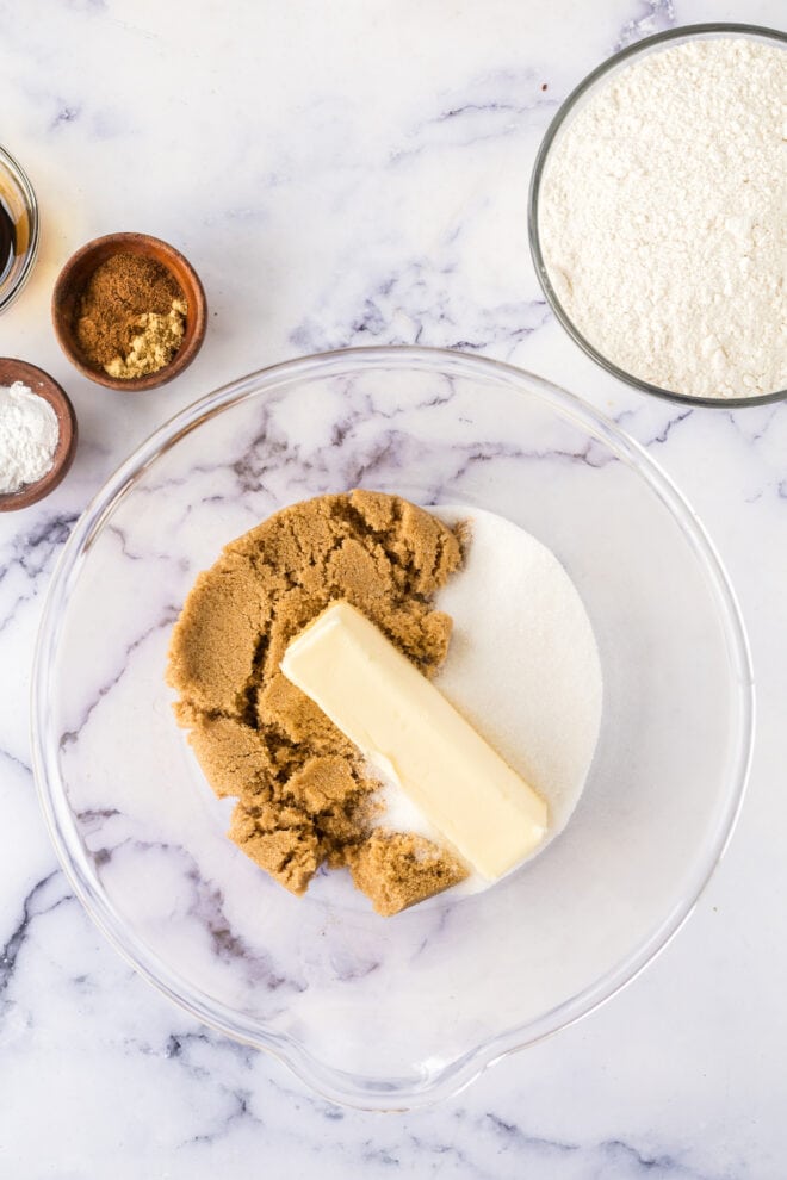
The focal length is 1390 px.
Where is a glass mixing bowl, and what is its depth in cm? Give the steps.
Location: (332, 938)
Edges: (355, 1099), (427, 354)
Size in pixels = √((427 − 355)² + (1099 − 354)²) = 748 px
Real size ≈ 29.3 cm
Depth = focal length × real size / size in pixels = 1390 × 29.3 / 748 = 54.4 cm
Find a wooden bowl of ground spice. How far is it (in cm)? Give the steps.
Location: (129, 311)
Edges: (94, 238), (163, 384)
Size in pixels = √((163 − 94)² + (384 − 238)²) = 161 px
Real size ≈ 6.2 cm
Depth = focal length × real size / size in pixels = 1390 × 6.2 / 161 = 53.5 cm
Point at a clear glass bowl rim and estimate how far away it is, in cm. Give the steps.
Location: (85, 870)
Edges: (317, 1091), (431, 352)
Size in pixels = √((431 − 317)² + (1091 − 352)²) = 748 px
Real size ≈ 28.7 cm
Depth = focal length × real size / size in pixels = 1390 × 28.7 / 748 = 53.3 cm
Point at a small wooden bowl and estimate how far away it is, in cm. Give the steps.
Location: (78, 284)
Edges: (66, 264), (196, 353)
Size in pixels = √((196 − 66)² + (353 − 264)²) = 158 px
Real size ≈ 6.0 cm
Depth = focal length × real size / size in pixels = 1390 × 6.0 / 158 = 52.8 cm
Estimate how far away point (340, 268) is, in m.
0.555
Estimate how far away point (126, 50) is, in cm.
55.3
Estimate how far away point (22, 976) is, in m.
0.570
